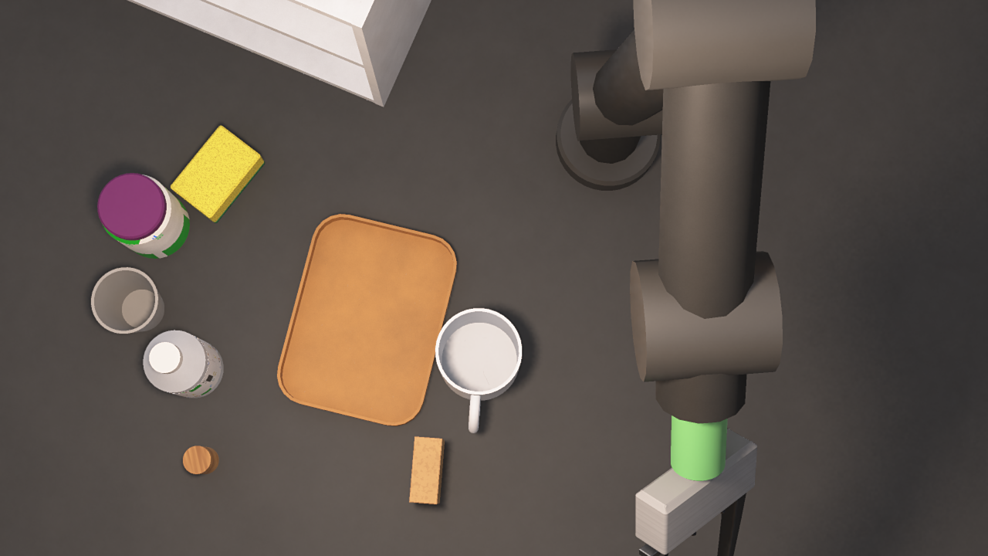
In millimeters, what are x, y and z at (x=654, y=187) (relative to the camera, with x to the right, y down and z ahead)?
(175, -99, 1559)

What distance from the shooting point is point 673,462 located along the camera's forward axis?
106.4 centimetres

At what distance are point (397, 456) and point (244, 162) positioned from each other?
35.3 cm

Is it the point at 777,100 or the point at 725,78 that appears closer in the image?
the point at 725,78

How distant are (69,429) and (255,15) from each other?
1.580 feet

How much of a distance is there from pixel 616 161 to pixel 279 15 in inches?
15.00

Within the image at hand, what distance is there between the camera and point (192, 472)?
1.47m

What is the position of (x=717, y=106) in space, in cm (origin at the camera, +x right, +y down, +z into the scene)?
(13.2, -10.1, 84.6)

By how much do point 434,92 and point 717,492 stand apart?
65.8 cm

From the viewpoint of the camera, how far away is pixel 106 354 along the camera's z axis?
1530 millimetres

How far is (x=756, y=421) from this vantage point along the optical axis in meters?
1.52

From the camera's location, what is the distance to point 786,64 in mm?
820

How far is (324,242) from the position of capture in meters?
1.54

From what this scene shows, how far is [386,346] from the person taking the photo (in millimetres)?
1530

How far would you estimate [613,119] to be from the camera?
51.93 inches

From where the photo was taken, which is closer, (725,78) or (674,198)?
(725,78)

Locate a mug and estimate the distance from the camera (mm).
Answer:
(478, 357), 1528 mm

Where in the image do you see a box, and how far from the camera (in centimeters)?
[427,470], 143.4 centimeters
